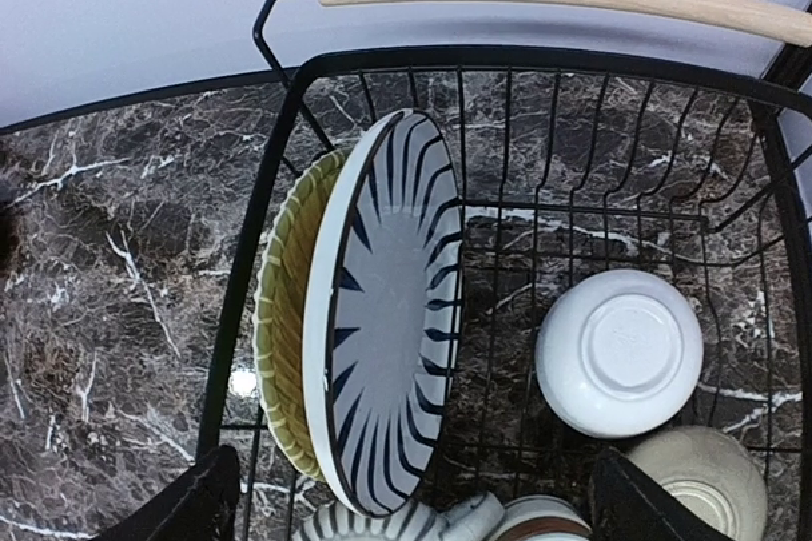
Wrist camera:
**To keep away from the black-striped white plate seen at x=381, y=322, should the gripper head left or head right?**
Right.

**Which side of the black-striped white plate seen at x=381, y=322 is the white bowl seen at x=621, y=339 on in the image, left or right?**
Right.

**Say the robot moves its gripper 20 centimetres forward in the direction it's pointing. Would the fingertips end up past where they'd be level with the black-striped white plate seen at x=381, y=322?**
Yep.

